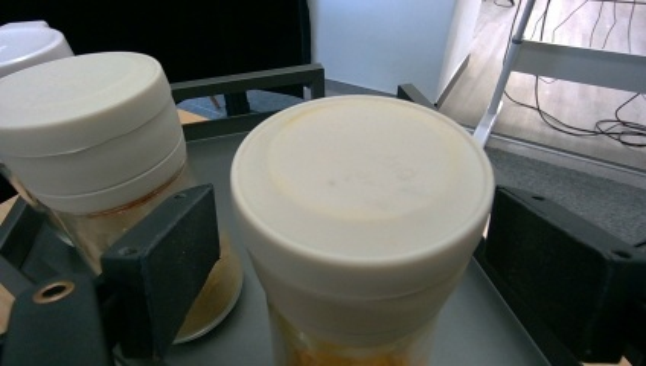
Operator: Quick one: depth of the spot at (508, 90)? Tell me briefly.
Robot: Roughly 1.939 meters.
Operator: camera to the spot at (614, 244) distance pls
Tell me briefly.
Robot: Estimated at 0.065 meters.
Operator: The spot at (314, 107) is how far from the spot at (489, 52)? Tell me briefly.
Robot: About 2.867 meters, straight-line.
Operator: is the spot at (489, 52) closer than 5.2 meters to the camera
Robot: yep
